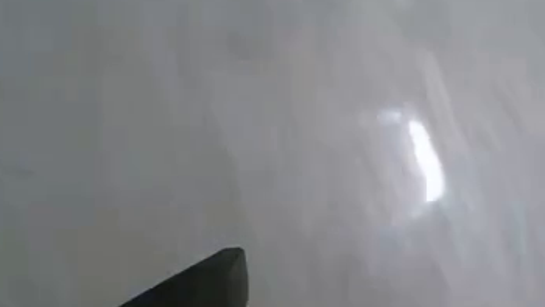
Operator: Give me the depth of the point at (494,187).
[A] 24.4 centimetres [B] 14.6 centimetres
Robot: [A]
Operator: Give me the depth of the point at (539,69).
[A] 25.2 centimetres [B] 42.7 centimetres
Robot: [A]
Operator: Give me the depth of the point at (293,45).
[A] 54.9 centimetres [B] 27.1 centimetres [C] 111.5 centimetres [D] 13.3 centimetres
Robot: [B]
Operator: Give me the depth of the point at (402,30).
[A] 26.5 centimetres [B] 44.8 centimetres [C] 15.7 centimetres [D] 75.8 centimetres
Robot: [A]
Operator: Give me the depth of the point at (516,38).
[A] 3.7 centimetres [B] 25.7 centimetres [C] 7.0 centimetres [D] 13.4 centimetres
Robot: [B]
